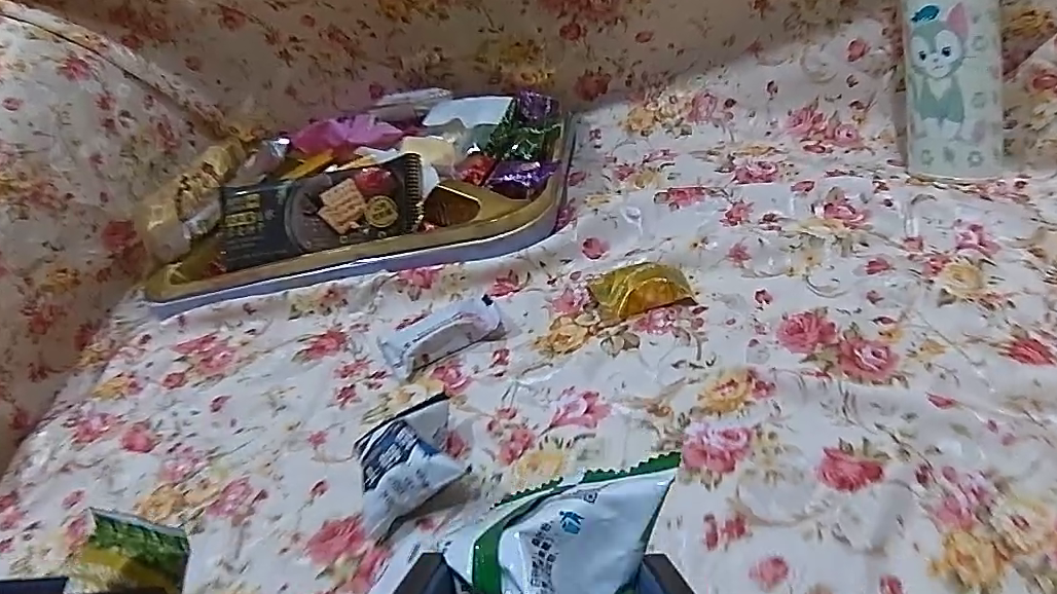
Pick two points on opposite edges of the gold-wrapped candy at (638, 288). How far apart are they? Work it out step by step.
Real size ≈ 4.8 cm
Opposite edges: (594, 300), (684, 277)
Apparent size = √((684 − 594)² + (300 − 277)²) = 93 px
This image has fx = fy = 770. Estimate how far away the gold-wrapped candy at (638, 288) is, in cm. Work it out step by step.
Distance = focal length × real size / apparent size = 770 × 4.8 / 93 = 39.7 cm
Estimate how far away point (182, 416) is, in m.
0.420
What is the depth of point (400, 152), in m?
0.491
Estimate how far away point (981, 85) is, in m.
0.386
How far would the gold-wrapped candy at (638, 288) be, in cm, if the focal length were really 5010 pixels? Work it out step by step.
Distance = focal length × real size / apparent size = 5010 × 4.8 / 93 = 258.6 cm
